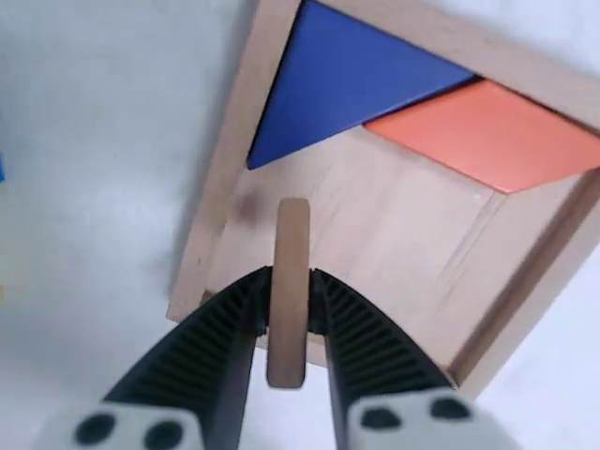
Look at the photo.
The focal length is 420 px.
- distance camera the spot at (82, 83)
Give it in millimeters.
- 123mm
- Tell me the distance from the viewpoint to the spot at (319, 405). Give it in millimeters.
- 179mm
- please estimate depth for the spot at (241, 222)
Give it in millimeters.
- 139mm
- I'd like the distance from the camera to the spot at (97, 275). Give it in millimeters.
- 151mm
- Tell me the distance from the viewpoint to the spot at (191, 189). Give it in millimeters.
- 135mm
